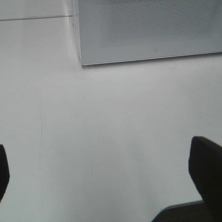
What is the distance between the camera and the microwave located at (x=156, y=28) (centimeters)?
47.6 cm

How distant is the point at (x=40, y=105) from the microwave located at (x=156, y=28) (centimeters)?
29.0 cm

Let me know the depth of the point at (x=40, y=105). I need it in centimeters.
46.3 cm

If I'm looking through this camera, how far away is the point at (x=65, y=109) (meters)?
0.460 m

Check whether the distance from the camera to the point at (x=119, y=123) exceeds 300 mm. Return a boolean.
True

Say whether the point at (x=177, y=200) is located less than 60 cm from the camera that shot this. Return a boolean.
True

